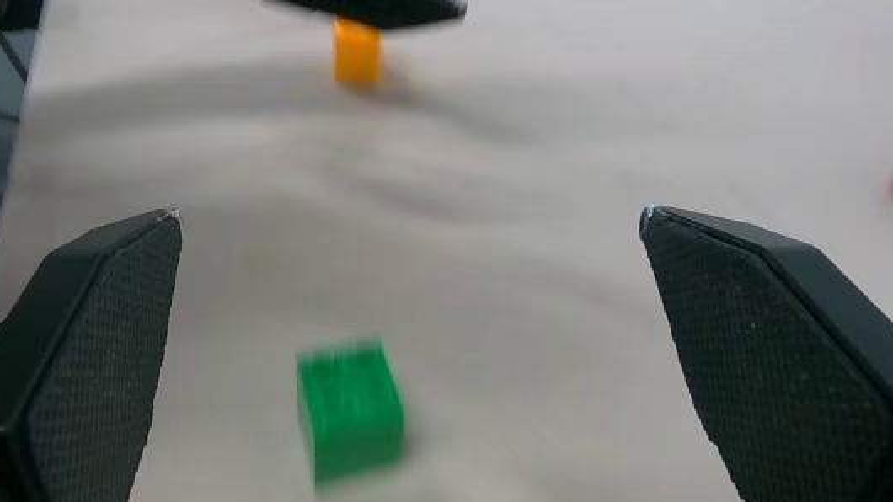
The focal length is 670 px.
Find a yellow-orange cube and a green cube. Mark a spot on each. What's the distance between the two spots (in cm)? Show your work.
Yellow-orange cube: pixel (358, 51), depth ≈ 41.2 cm
Green cube: pixel (349, 411), depth ≈ 20.8 cm
Difference in the image plane ≈ 14.6 cm
Depth difference = 41.2 − 20.8 = 20.4 cm
Total distance = √(difference in the image plane² + depth difference²) = √(14.6² + 20.4²) = 25.1 cm
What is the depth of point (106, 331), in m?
0.07
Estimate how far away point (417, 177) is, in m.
0.35
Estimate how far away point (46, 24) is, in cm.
48.5
